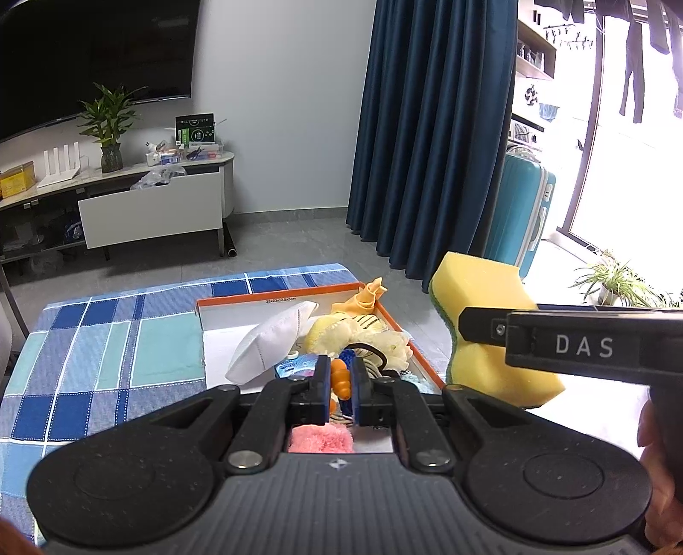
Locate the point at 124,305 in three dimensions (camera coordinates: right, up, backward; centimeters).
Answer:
(-34.7, -2.3, -42.7)

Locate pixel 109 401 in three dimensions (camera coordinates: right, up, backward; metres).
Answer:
(-0.261, -0.125, -0.276)

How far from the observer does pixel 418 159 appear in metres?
1.188

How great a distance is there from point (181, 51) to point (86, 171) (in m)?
0.724

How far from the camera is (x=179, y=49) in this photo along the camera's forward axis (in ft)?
3.348

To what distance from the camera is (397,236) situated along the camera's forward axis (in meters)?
1.387

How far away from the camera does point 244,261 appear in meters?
1.391

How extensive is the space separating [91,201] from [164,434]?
4.264 ft

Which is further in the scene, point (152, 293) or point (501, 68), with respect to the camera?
point (501, 68)

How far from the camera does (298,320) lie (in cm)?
33.6

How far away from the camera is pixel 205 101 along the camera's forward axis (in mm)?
1274

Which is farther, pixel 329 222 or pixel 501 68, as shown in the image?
pixel 329 222

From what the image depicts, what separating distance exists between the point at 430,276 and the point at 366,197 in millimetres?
572

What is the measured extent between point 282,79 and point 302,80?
0.107 meters

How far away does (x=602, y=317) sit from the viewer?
0.213 feet

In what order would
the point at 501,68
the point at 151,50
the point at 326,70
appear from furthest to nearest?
the point at 326,70 > the point at 151,50 > the point at 501,68

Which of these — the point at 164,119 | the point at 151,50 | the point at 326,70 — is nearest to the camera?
the point at 151,50

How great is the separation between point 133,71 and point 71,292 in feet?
3.435

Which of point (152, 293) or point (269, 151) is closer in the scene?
point (152, 293)

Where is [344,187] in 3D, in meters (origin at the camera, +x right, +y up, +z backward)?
(0.028, 0.619, -1.840)

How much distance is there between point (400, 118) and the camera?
1240 mm

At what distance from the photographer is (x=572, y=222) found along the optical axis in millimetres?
2108

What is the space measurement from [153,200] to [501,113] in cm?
127.0
